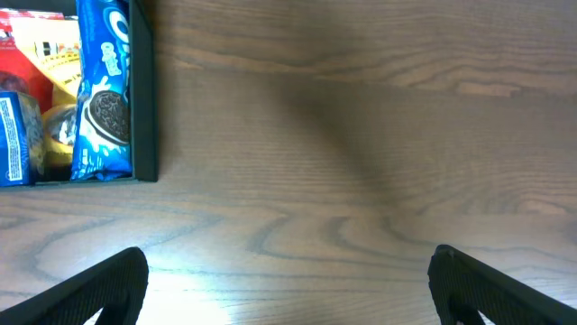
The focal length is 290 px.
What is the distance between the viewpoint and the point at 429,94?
423mm

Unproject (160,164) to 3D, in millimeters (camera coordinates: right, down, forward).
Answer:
(-145, 4, 337)

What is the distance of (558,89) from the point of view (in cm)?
47.4

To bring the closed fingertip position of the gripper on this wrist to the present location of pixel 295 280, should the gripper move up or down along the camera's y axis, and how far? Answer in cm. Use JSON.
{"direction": "down", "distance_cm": 11.0}

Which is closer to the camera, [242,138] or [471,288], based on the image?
[471,288]

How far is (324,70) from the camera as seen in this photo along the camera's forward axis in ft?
1.288

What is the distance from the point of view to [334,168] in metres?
0.381

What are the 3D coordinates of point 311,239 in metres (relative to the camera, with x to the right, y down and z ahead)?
(0.032, 0.098, 0.364)

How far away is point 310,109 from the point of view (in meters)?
0.382

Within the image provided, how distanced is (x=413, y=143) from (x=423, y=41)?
15.6cm

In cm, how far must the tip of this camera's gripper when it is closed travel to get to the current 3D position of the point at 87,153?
21.2

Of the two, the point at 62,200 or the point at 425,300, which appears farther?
the point at 425,300

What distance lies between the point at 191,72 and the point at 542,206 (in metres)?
0.543

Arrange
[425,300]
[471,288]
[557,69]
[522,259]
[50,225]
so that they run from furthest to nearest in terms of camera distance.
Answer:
[557,69] > [522,259] > [425,300] > [50,225] > [471,288]

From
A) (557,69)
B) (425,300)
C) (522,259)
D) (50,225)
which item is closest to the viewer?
(50,225)

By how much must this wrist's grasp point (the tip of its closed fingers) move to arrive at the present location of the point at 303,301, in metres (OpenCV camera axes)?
(0.021, 0.135, 0.259)

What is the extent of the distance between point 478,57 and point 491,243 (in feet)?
0.920

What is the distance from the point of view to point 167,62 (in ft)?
1.152

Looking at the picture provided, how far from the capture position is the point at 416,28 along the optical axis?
432 mm

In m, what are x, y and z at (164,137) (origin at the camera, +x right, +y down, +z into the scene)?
(-0.142, -0.027, 0.341)

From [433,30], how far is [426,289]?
1.223 feet

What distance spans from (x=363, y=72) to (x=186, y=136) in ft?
0.825

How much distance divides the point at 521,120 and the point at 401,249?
28.7 centimetres

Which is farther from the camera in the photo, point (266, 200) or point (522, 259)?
point (522, 259)

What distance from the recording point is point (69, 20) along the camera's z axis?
288 millimetres

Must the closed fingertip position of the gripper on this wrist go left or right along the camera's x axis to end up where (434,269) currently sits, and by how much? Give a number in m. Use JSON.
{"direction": "right", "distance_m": 0.047}

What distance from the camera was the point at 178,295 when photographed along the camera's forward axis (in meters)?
0.326
